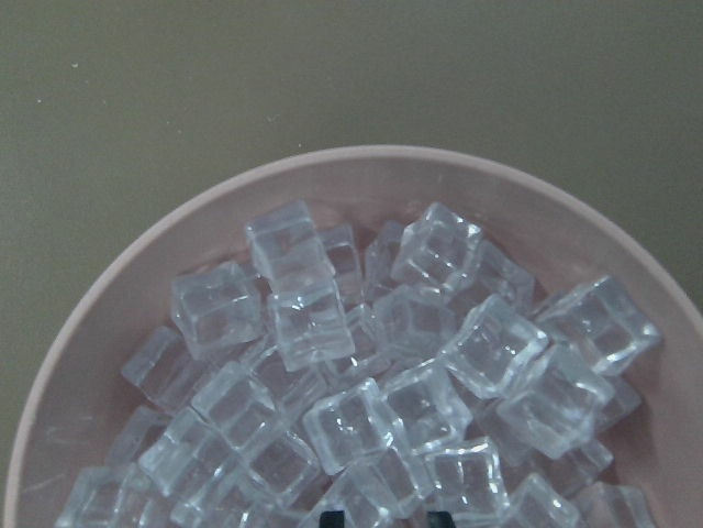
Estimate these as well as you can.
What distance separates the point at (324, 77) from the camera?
~25.0 cm.
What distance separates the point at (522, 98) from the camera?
~24.4 cm.
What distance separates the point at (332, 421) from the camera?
~17.2 cm.
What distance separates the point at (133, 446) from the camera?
~17.1 cm.
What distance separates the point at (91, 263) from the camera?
~24.6 cm.
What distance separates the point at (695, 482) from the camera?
~15.1 cm.
